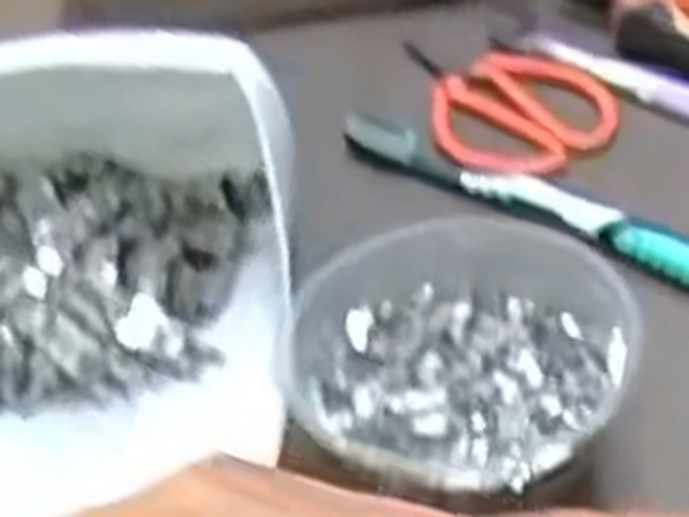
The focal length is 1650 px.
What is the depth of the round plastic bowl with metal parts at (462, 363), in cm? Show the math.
Endpoints: (289, 359), (639, 359)
Real size: about 10.8 cm
Size in the image = 639 - 289 = 350 px
Distance from the camera = focal length * real size / size in the image = 1650 * 10.8 / 350 = 50.9 cm
